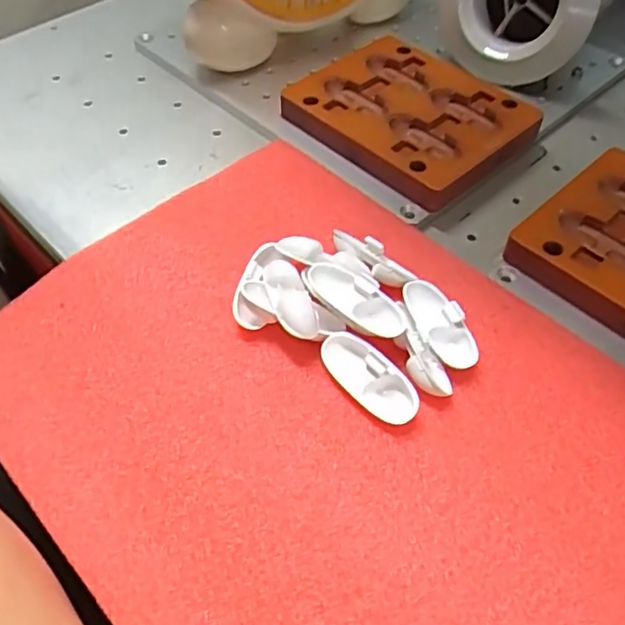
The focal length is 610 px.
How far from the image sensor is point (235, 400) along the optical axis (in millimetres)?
311

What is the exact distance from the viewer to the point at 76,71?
50.4cm

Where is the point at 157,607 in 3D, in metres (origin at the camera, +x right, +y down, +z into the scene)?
(-0.067, 0.127, 0.264)

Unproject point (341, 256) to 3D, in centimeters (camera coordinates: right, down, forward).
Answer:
(1.6, -3.2, 34.9)

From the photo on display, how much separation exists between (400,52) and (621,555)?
37.9 cm

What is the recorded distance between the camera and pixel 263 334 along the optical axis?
0.333 metres

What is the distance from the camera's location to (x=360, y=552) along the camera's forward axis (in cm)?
26.7

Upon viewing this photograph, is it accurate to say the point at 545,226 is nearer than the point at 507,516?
No

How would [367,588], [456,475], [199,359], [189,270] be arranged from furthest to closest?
[189,270] → [199,359] → [456,475] → [367,588]

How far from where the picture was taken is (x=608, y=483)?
284 mm

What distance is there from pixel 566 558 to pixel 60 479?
0.235 metres

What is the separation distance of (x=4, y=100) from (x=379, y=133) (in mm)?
308

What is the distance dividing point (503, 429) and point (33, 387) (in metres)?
0.244

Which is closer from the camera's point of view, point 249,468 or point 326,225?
point 249,468

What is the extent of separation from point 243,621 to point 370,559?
5.9cm

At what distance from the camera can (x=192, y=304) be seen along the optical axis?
1.144ft

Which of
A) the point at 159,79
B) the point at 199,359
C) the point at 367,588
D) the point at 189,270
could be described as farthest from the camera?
the point at 159,79

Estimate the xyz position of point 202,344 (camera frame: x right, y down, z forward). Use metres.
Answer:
(-0.059, 0.017, 0.331)

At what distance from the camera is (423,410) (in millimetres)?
306

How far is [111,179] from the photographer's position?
44.0 cm

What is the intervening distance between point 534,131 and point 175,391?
1.037 ft

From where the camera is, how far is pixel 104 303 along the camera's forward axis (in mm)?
352

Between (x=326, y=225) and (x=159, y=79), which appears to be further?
(x=159, y=79)
